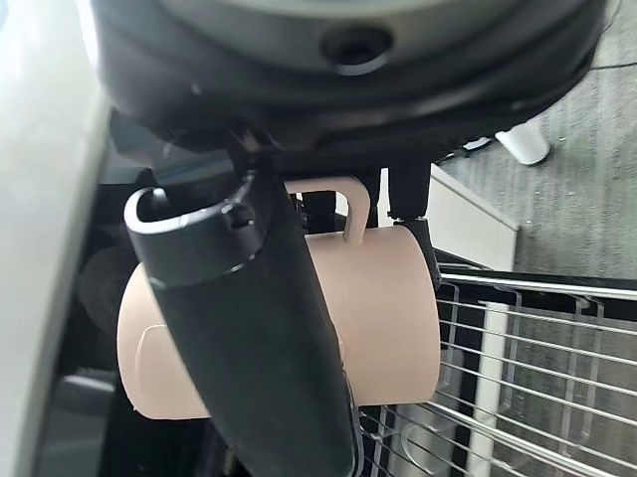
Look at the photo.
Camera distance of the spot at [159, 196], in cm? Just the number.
6
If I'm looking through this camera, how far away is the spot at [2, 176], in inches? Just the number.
5
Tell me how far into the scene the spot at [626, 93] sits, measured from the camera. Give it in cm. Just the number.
55
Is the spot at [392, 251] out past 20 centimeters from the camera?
no
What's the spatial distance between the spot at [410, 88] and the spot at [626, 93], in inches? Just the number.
32
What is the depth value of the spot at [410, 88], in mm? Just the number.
45
